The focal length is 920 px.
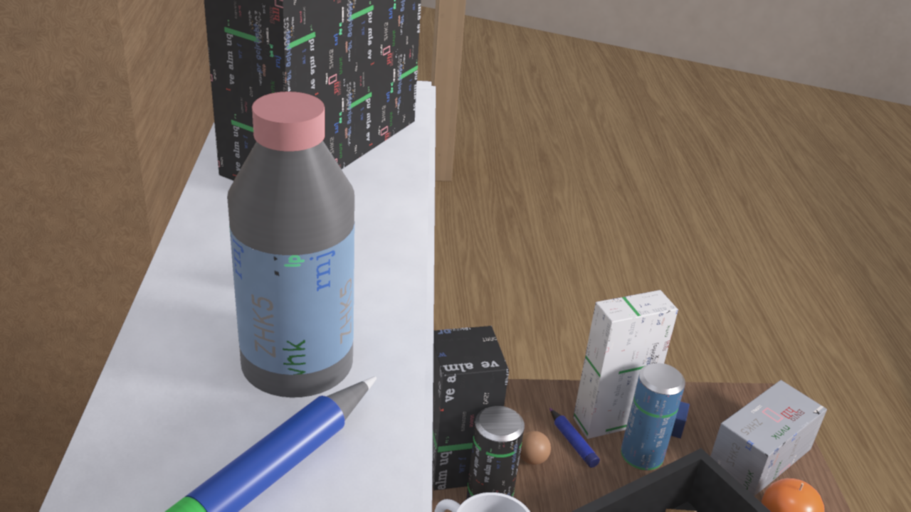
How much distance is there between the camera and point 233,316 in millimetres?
494

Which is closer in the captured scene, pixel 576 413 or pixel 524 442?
pixel 524 442

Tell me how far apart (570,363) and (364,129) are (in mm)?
1880

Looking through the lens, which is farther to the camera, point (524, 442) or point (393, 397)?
point (524, 442)

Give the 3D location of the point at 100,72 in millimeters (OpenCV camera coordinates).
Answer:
(-528, -273, 1375)

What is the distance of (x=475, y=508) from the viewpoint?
94.6 centimetres

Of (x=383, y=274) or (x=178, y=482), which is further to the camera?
(x=383, y=274)

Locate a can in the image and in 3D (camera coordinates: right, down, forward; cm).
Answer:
[495, 451], at (4.3, 20.8, 98.1)

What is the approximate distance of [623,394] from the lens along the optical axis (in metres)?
1.14

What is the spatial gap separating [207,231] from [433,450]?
0.57 m

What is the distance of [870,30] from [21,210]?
3559 mm

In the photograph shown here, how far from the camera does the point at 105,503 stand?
1.269 feet

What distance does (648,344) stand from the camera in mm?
1103

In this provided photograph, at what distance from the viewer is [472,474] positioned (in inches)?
40.27

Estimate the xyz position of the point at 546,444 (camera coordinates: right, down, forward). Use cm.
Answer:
(10.9, 22.6, 110.5)

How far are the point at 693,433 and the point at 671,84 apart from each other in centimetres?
306.5

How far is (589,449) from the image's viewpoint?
3.700 ft

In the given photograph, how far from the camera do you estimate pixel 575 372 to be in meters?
2.41
